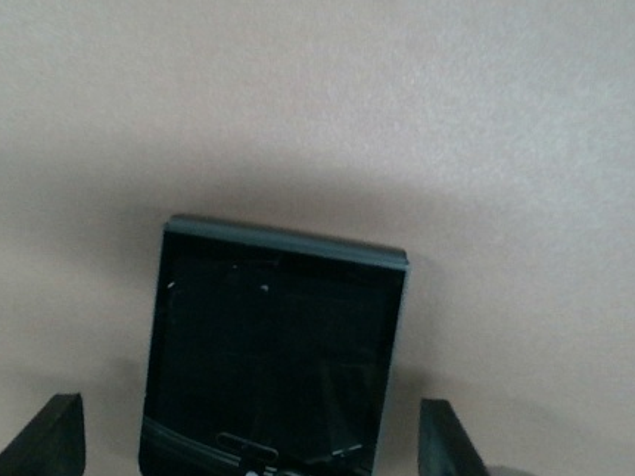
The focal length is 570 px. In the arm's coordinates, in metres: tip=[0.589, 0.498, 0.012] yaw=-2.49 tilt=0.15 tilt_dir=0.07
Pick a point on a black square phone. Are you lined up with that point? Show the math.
Black square phone: pixel (276, 322)
Going straight down, the gripper lands at: (259, 404)
Error right in the picture ~ 0.005 m
Error up in the picture ~ 0.025 m
Picture right, in the arm's axes = (cos(yaw), sin(yaw)) = (cos(-2.49), sin(-2.49)) = (-0.795, -0.606)
Picture up, in the arm's axes = (-sin(yaw), cos(yaw)) = (0.606, -0.795)
Move = error right * picture right + error up * picture up = 0.005 * (-0.795, -0.606) + 0.025 * (0.606, -0.795) = (0.011, -0.023) m
Goal = tip + move = (0.589, 0.498) + (0.011, -0.023) = (0.600, 0.475) m
Length of the move = sqrt(0.011**2 + (-0.023)**2) = 0.025 m
Lined up (within 0.02 m)? 0.025 >= 0.02, so no
